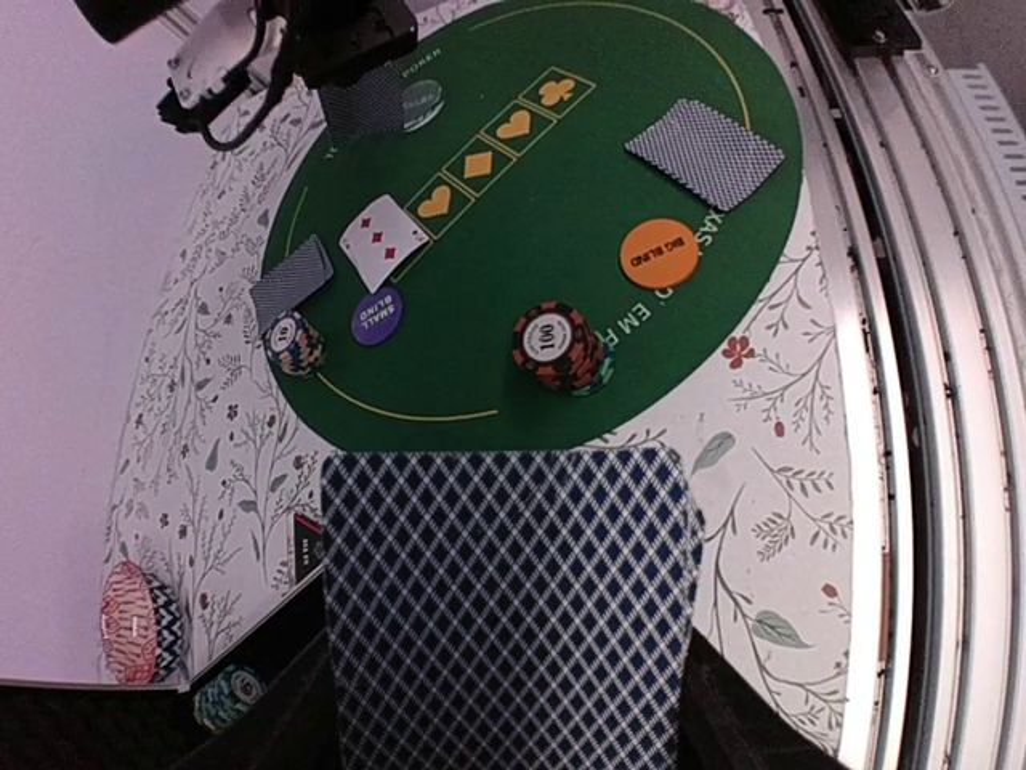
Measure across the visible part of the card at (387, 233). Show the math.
Real size: about 5.8 cm
Endpoints: (355, 264), (407, 214)
Size in pixels = sqrt((407 - 355)^2 + (264 - 214)^2) = 72 px
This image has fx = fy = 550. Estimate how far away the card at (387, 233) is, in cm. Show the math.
Distance from the camera = focal length * real size / size in pixels = 550 * 5.8 / 72 = 44.3 cm
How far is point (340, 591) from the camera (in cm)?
7.9
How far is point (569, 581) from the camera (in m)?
0.08
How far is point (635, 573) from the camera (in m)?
0.08
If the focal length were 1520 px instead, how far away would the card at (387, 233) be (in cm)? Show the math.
Distance from the camera = focal length * real size / size in pixels = 1520 * 5.8 / 72 = 122.4 cm
